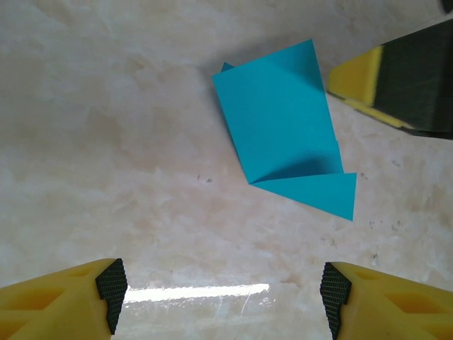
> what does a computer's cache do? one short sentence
It keeps recently or often used data close by so it can be read faster.
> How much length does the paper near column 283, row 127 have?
14.3 centimeters
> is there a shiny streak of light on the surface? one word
yes
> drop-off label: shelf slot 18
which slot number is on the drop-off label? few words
slot 18
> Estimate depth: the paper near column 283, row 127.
24.7 centimeters
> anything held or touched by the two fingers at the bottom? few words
nothing, they're empty
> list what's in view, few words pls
folded blue paper, yellow and black gripper parts, marbled surface
